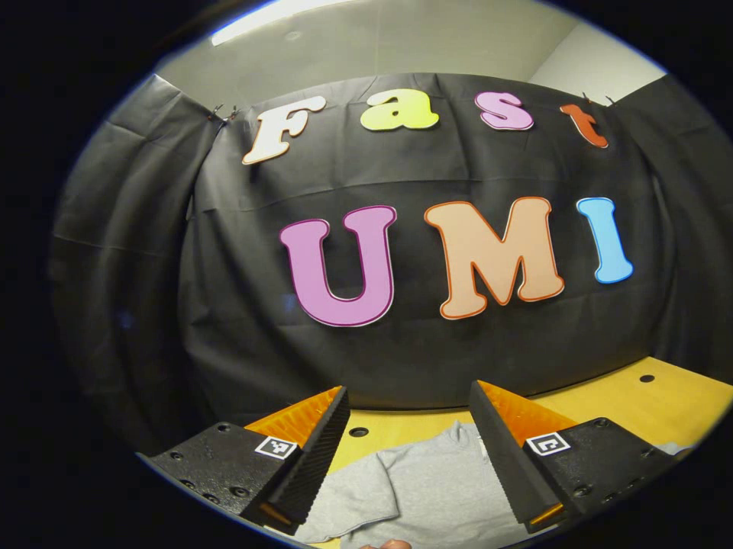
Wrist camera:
Question: depth from camera for point [601, 238]
Answer in a sentence.
Answer: The depth of point [601, 238] is 16.9 inches.

Question: Give the depth of the cloth wall near [225, 306] relative to the camera. Answer in a sentence.
Answer: The camera sees the cloth wall near [225, 306] at a depth of 24.8 inches.

Question: Range to point [434, 255]? Answer in a sentence.
Answer: The scene depth at point [434, 255] is 21.3 inches.

Question: From where the camera sits, does point [307, 178] lie nearer than point [479, 335]? Yes or no?
Answer: no

Question: What is the true 3D distance from the cloth wall near [225, 306] to point [318, 129]? Answer in a sentence.
Answer: Point [318, 129] lies at a distance from the cloth wall near [225, 306] of about 26.6 inches.

